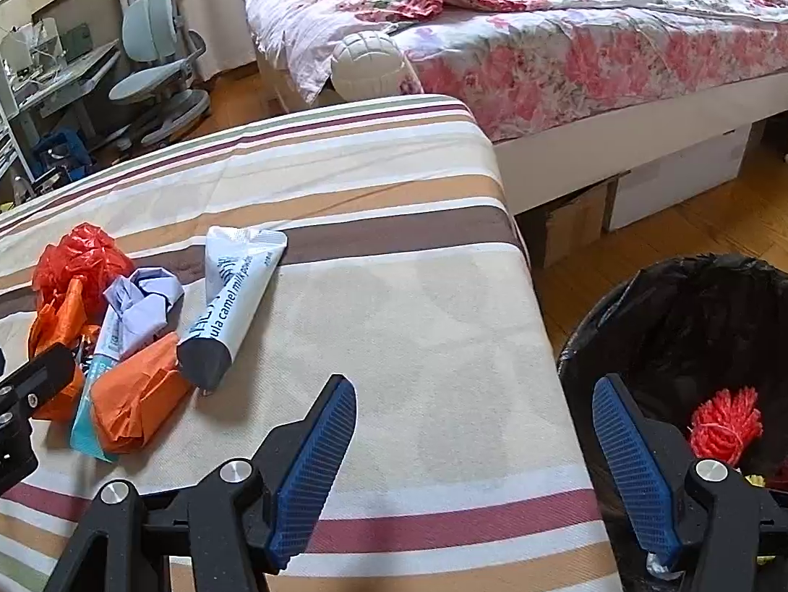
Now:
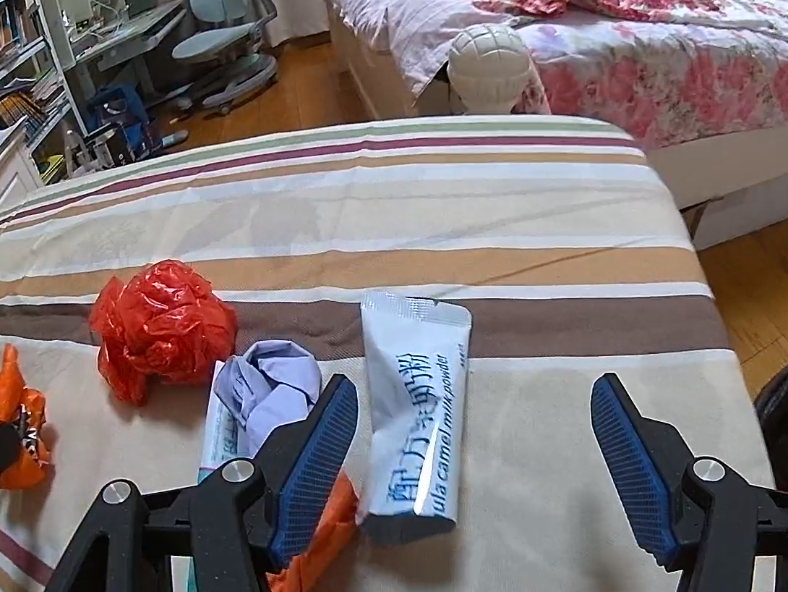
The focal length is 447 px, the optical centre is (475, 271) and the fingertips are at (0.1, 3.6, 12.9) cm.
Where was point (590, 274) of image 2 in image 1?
[391, 200]
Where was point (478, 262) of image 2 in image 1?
[304, 204]
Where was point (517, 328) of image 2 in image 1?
[321, 243]
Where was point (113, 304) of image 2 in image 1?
[47, 259]
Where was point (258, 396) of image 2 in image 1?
[134, 300]
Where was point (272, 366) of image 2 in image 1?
[147, 283]
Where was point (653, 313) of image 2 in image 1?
[438, 221]
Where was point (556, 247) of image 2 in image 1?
[367, 186]
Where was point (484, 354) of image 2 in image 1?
[291, 262]
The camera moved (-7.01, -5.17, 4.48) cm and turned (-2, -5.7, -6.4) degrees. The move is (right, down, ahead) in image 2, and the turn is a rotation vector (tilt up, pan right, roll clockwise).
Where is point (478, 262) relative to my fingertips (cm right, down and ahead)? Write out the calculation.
Match in image 1: (304, 204)
Lens distortion: too large to triangulate
Depth ~ 20.3 cm
Right of the camera = (x - centre x) * depth / focal length = (478 - 475) * 20.3 / 447 = 0.1 cm
Down from the camera = (y - centre y) * depth / focal length = (262 - 271) * 20.3 / 447 = -0.4 cm
From the fingertips = (right, down, depth) - fingertips = (0.1, -0.4, 20.3) - (0.1, 3.6, 12.9) = (0.0, -4.0, 7.4) cm
Between the fingers? no
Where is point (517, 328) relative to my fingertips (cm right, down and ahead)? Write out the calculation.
Match in image 1: (321, 243)
Lens distortion: small
Without the rotation = (321, 243) rotated by (2, 5.7, 6.4) degrees = (374, 214)
Parallax in x = 374 - 517 = -143 px
Pixels from centre = 374 - 475 = -101 px
Depth = (focal length * move right - pixels from centre * move ahead) / parallax = (447 * (-7.01) - (-101) * 4.48) / (-143) = (-3133.47 - (-452.48)) / (-143) = -2680.99 / (-143) = 18.7 cm
Right of the camera = (x - centre x) * depth / focal length = (517 - 475) * 18.7 / 447 = 1.8 cm
Down from the camera = (y - centre y) * depth / focal length = (328 - 271) * 18.7 / 447 = 2.4 cm
From the fingertips = (right, down, depth) - fingertips = (1.8, 2.4, 18.7) - (0.1, 3.6, 12.9) = (1.7, -1.2, 5.8) cm
Between the fingers? no
